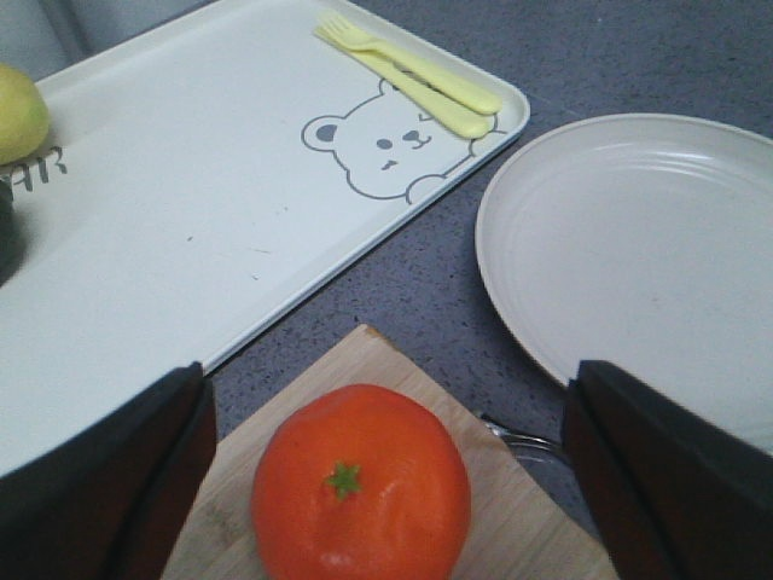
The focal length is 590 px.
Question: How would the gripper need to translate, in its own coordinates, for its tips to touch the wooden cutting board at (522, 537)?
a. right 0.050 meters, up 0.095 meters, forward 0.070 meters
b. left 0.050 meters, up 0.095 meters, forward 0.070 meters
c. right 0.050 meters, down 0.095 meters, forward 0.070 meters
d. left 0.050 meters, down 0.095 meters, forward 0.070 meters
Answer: c

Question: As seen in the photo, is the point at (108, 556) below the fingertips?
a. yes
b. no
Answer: a

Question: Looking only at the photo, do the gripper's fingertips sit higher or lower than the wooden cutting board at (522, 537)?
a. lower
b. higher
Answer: b

